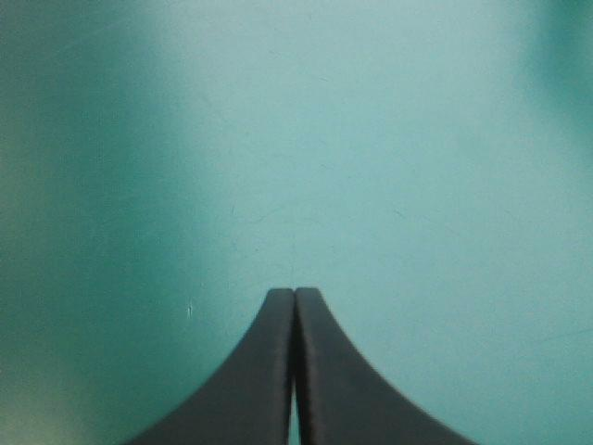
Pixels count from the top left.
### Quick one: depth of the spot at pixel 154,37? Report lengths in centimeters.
around 33.9 cm

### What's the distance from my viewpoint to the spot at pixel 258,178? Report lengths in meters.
around 0.302 m

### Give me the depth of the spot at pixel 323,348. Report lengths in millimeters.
around 86 mm

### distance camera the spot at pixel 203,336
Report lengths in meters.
around 0.263 m

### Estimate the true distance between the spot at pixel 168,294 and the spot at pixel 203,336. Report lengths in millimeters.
around 33 mm

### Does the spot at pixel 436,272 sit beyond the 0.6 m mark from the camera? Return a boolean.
false

